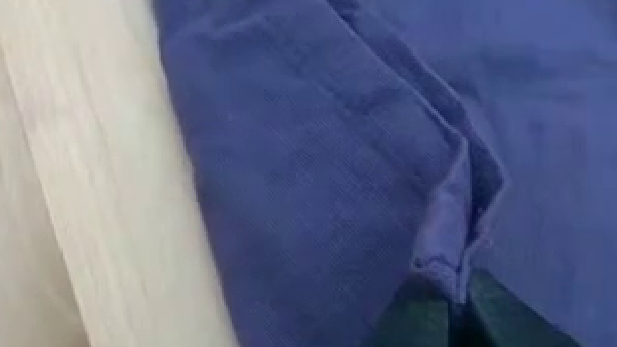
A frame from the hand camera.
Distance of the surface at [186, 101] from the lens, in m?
The camera is 0.161 m from the surface at [186, 101].
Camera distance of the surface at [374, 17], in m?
0.170 m from the camera.
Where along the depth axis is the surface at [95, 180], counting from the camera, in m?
Estimated at 0.153 m.
